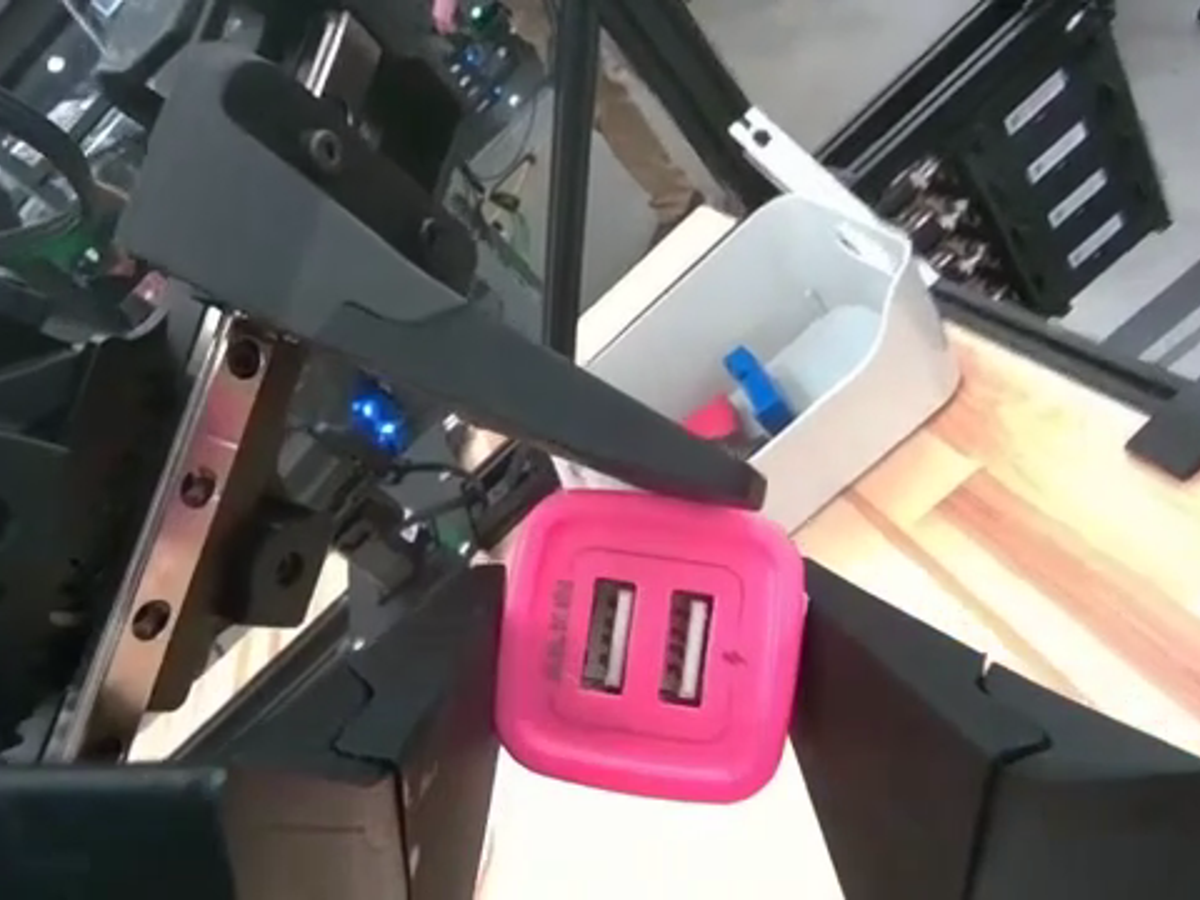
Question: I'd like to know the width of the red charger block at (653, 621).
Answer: ~3.3 centimetres

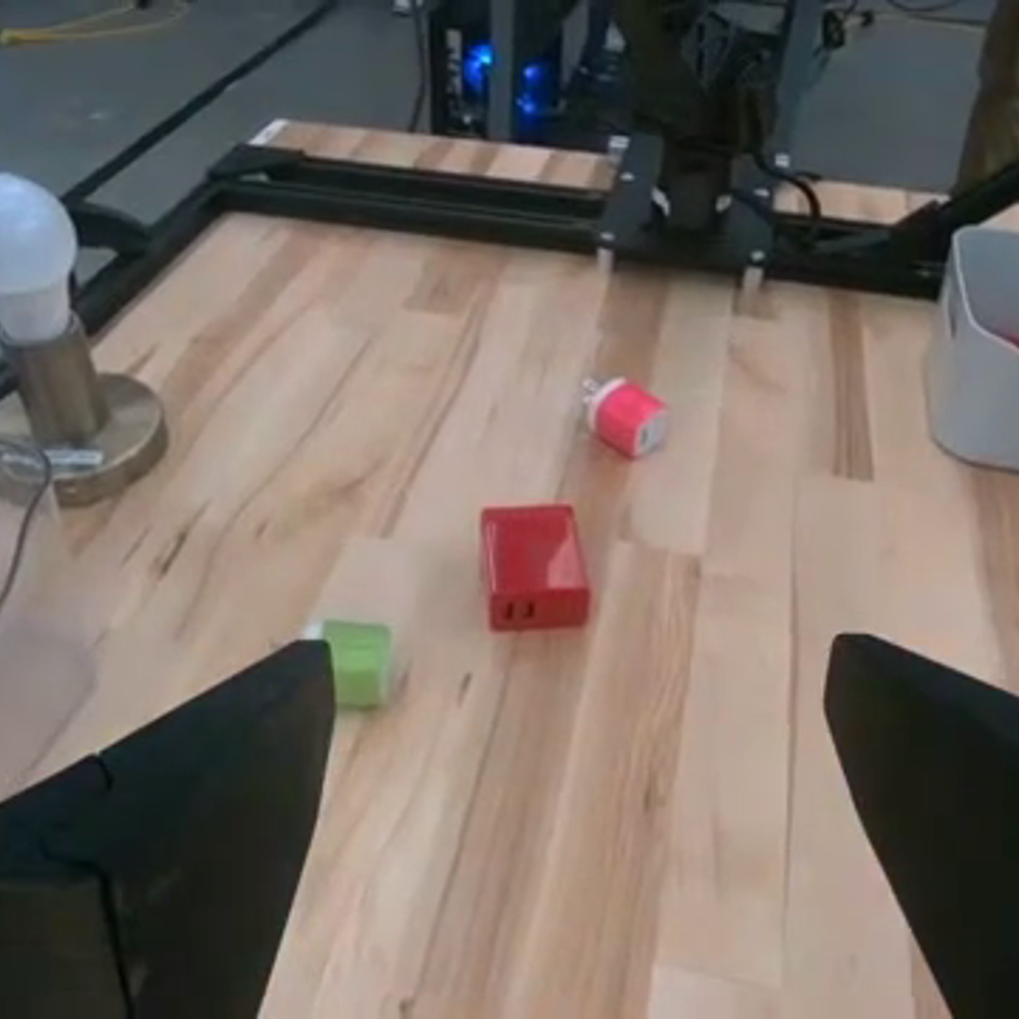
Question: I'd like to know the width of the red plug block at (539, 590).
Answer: ~4.6 centimetres

